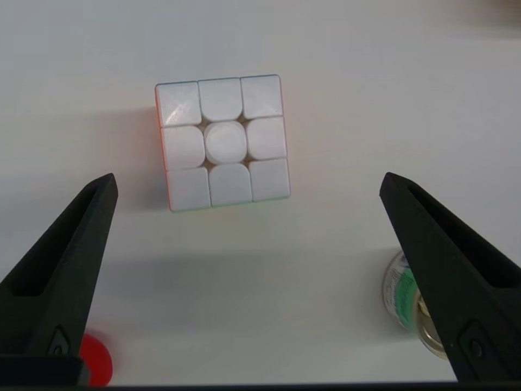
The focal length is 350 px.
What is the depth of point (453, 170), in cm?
23.7
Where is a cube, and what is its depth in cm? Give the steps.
Pixel: (230, 178)
Edge pixels: (209, 186), (250, 181)
Span in pixels = √((250 − 209)² + (186 − 181)²) = 41 px
Real span ≈ 1.8 cm
Depth = focal length × real span / span in pixels = 350 × 1.8 / 41 = 15.4 cm
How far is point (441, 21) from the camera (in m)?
0.228
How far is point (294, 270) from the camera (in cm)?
22.5
